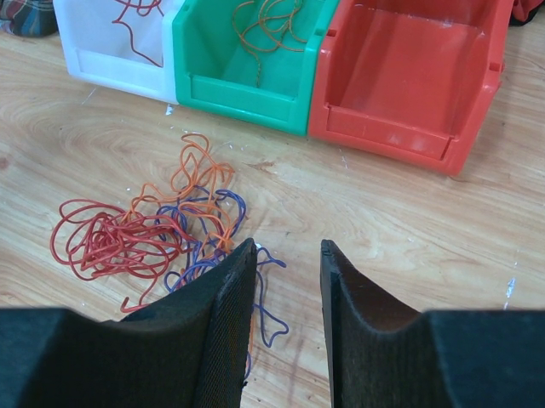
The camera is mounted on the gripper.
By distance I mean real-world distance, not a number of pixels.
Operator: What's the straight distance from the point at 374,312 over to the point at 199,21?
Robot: 29.9 centimeters
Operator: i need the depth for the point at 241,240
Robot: 30.3 centimeters
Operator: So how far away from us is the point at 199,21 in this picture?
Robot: 30.5 centimeters
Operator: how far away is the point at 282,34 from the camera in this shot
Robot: 36.3 centimeters
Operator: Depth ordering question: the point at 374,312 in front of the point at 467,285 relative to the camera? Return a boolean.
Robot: true
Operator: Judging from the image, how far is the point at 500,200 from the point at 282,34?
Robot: 25.4 centimeters
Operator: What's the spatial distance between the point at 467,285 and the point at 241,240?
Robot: 17.7 centimeters
